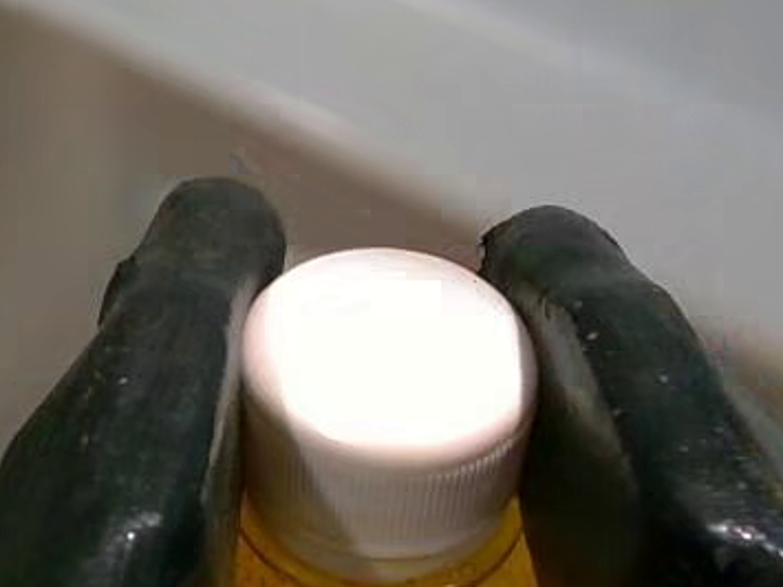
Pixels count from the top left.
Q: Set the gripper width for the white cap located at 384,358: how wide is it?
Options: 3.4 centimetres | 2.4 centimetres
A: 2.4 centimetres
